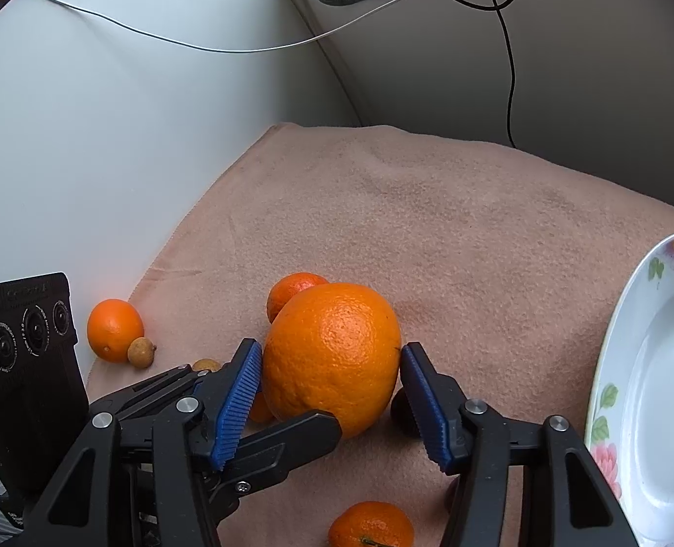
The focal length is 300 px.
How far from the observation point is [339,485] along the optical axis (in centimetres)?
12.6

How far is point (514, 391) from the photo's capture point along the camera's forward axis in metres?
0.115

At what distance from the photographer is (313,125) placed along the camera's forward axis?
1.330 feet

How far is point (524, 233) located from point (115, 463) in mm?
206

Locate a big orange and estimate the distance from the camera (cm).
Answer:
(333, 357), 9.9 cm

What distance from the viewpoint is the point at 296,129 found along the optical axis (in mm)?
325

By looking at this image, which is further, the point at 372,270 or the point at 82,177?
the point at 82,177

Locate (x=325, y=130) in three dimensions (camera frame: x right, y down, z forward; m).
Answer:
(-0.012, -0.153, 0.297)

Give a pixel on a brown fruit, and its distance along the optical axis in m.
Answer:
[140,351], 0.223 m

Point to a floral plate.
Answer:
[619,376]

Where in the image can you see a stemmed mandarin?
(370,535)

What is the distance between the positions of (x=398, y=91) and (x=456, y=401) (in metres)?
0.400

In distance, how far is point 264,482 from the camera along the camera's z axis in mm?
74

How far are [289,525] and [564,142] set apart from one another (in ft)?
1.366

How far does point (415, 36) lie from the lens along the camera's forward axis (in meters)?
0.257

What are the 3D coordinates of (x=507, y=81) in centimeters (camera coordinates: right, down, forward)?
(18.3, -20.3, 23.5)

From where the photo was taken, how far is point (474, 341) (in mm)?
136

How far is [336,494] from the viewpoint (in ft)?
0.404

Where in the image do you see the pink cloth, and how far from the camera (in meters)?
(449, 235), 0.171 meters

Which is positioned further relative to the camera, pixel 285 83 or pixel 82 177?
pixel 285 83

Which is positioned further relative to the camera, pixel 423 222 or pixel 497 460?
pixel 423 222

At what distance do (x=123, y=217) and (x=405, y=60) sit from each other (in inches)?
14.83
